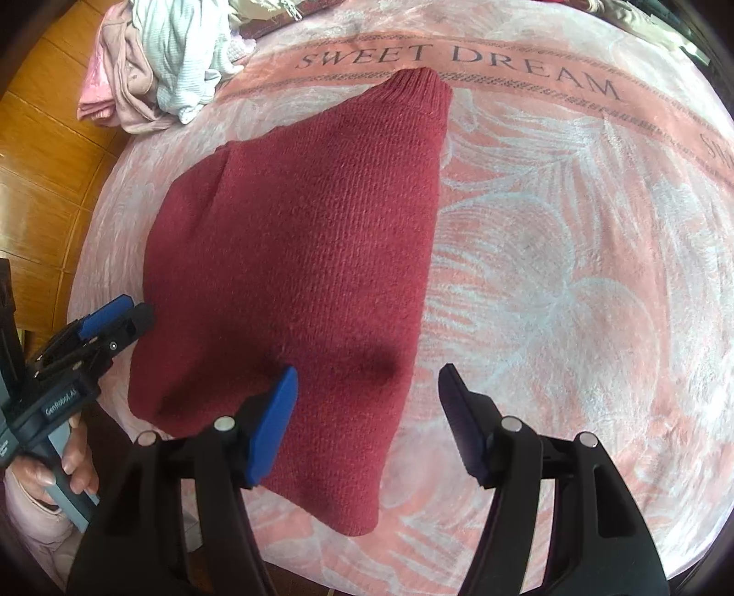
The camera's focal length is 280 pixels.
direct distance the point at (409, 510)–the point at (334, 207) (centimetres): 20.3
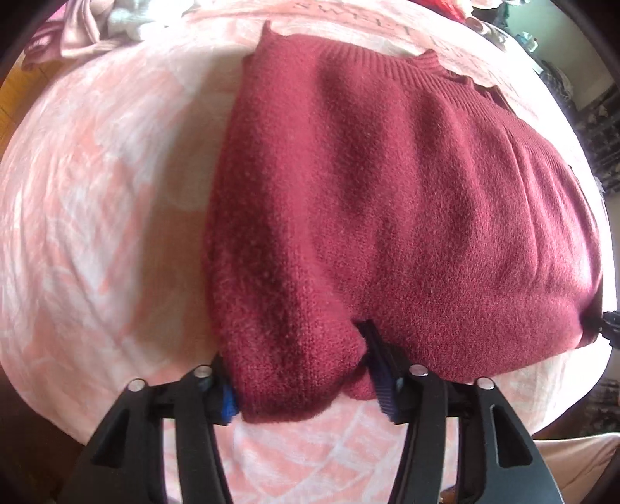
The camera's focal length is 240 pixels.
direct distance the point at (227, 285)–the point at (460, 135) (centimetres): 16.4
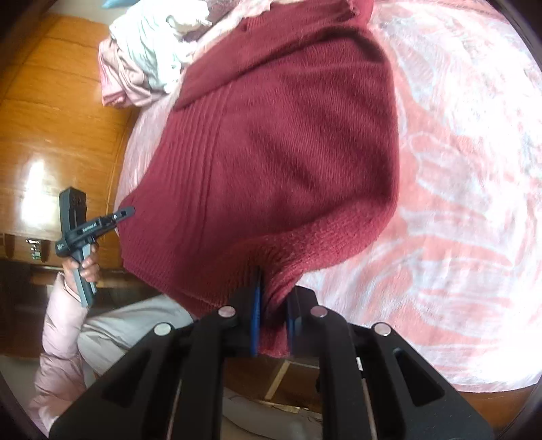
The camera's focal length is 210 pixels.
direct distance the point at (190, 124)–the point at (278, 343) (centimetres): 40.0
